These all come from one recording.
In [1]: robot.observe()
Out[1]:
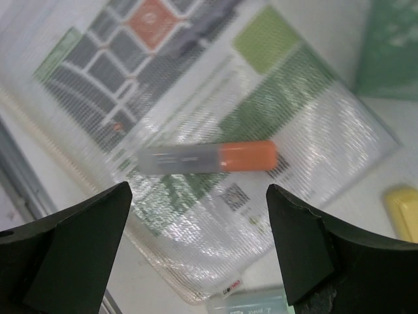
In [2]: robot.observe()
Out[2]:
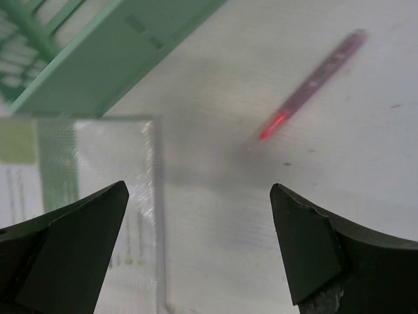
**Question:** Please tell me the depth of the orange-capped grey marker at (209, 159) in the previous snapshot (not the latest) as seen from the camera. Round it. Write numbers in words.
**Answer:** twenty-two centimetres

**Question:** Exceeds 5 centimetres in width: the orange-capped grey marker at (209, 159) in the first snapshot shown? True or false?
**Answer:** false

